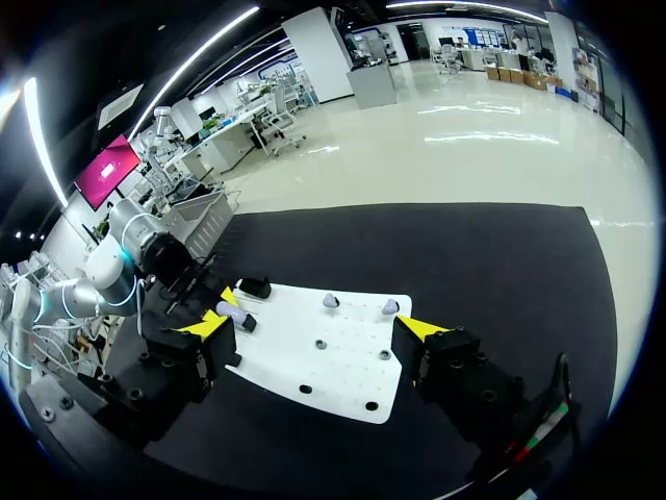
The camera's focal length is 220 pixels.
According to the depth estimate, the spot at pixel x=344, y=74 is 3.8 m from the camera.
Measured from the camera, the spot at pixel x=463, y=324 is 0.2 m away.
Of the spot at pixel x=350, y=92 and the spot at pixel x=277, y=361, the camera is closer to the spot at pixel x=277, y=361.
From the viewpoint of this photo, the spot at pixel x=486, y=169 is 1.4 m away.
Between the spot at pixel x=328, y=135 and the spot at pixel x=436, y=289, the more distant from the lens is the spot at pixel x=328, y=135.
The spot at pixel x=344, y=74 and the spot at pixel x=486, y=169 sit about 4.0 m from each other.
